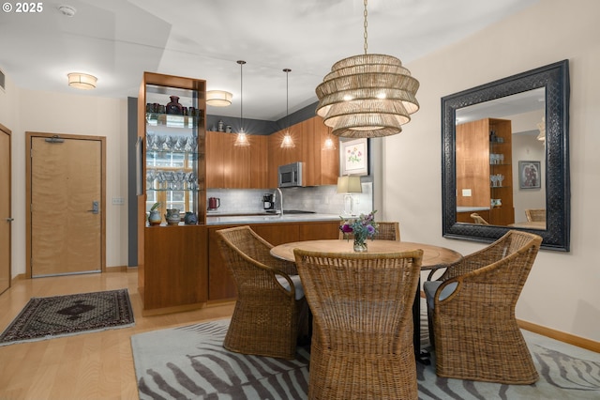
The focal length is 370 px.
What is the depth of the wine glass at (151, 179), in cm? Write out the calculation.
Opposite edges: (151, 169), (151, 189)
Physical size ~ 21.1 cm
Apparent size = 189 - 169 = 20 px
Distance from the camera = focal length * physical size / apparent size = 370 * 21.1 / 20 = 390.4 cm
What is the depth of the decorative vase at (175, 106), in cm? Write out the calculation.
Opposite edges: (174, 95), (174, 115)
Physical size ~ 20.4 cm
Apparent size = 115 - 95 = 20 px
Distance from the camera = focal length * physical size / apparent size = 370 * 20.4 / 20 = 377.4 cm
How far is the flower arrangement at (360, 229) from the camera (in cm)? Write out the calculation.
Opposite edges: (361, 214), (361, 252)
Physical size ~ 25.8 cm
Apparent size = 252 - 214 = 38 px
Distance from the camera = focal length * physical size / apparent size = 370 * 25.8 / 38 = 251.2 cm
